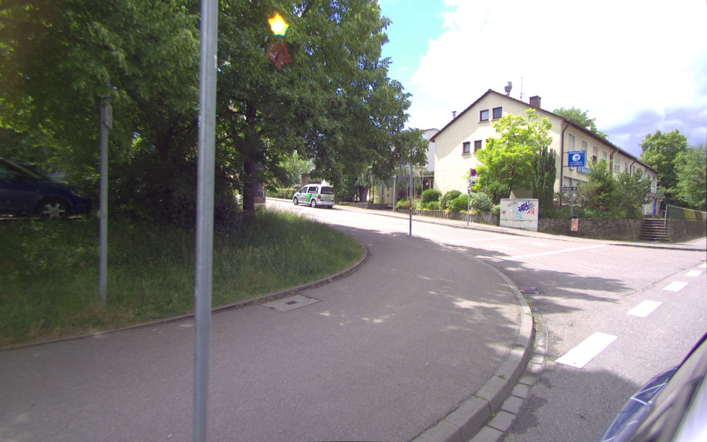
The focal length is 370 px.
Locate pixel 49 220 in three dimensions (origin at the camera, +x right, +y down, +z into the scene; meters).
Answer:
(-6.48, 0.08, 7.90)

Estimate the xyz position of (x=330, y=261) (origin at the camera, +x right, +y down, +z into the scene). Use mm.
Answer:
(-394, 921, 7828)

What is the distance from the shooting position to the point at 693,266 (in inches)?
439

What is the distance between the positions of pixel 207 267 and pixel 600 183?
858 inches

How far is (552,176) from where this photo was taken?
20783 millimetres

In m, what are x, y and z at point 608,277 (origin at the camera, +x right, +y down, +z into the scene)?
(6.16, 1.40, 8.67)

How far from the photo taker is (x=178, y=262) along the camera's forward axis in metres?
7.26

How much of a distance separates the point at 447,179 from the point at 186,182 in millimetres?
25905

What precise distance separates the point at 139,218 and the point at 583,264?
1206 cm

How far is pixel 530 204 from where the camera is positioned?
20.9 m

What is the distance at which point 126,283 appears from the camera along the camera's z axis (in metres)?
5.75

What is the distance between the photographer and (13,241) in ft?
20.8

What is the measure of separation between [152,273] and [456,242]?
1013 cm

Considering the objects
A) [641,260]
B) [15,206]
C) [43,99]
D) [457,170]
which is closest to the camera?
[43,99]

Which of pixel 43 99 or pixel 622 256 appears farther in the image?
pixel 622 256

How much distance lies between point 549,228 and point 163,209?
20.2 m

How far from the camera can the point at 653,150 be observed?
186 ft

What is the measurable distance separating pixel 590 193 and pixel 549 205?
226 centimetres

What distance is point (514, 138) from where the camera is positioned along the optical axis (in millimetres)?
23476

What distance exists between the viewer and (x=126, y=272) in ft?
20.5

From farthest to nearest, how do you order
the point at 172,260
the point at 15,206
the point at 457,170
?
the point at 457,170, the point at 15,206, the point at 172,260

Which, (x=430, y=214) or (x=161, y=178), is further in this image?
(x=430, y=214)

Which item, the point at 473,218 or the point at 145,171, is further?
the point at 473,218
